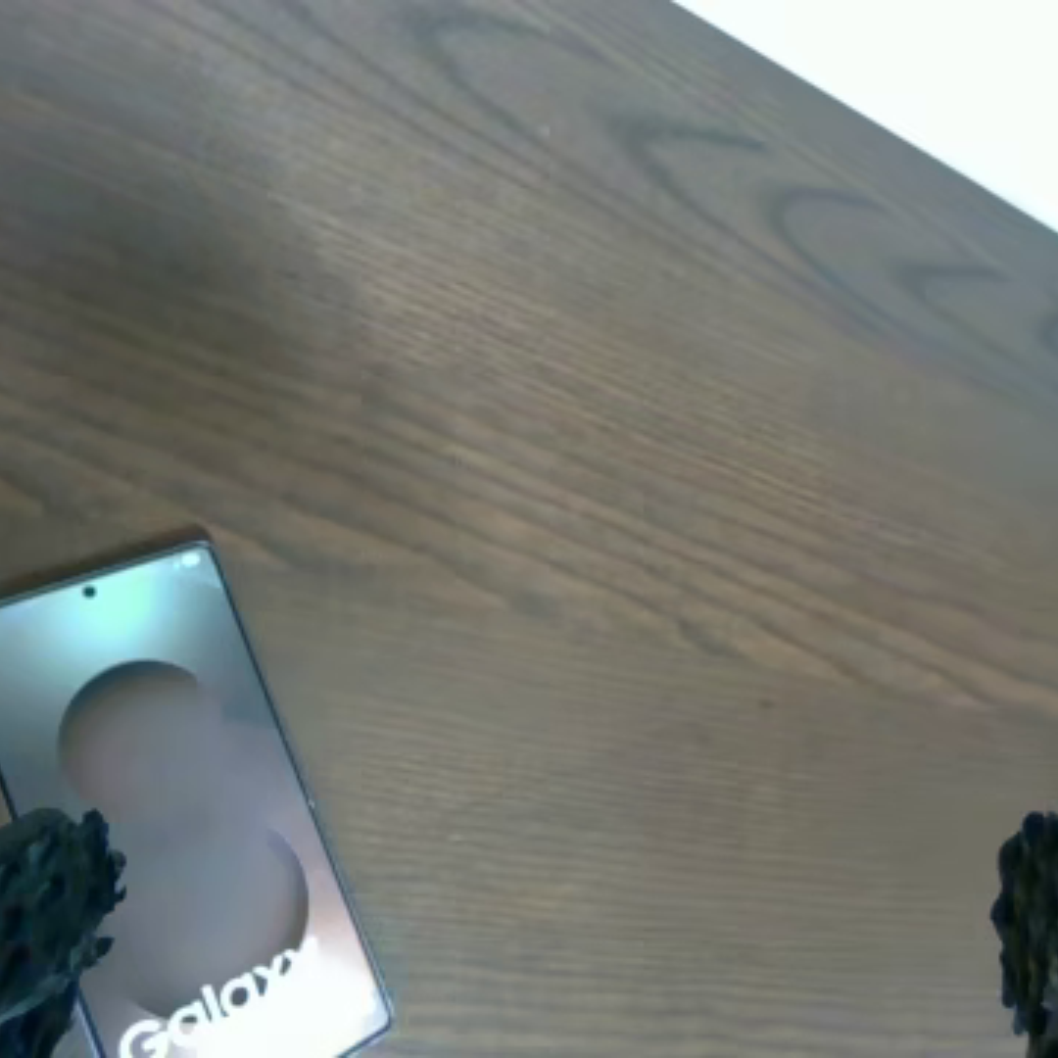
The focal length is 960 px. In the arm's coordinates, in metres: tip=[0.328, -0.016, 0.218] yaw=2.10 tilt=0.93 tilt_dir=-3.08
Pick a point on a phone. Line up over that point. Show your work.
Phone: at (127, 721)
Where the gripper would land: (151, 864)
Gap right in the picture ≈ -0.013 m
Gap up in the picture ≈ 0.039 m
Picture right, in the arm's axes = (cos(yaw), sin(yaw)) = (cos(2.10), sin(2.10)) = (-0.505, 0.863)
Picture up, in the arm's axes = (-sin(yaw), cos(yaw)) = (-0.863, -0.505)
Move = gap right * picture right + gap up * picture up = -0.013 * (-0.505, 0.863) + 0.039 * (-0.863, -0.505) = (-0.027, -0.031) m
Target = tip + move = (0.328, -0.016) + (-0.027, -0.031) = (0.301, -0.047) m
Length of the move = sqrt((-0.027)^2 + (-0.031)^2) = 0.041 m
Already lined up (within 0.02 m)? 0.041 >= 0.02, so no
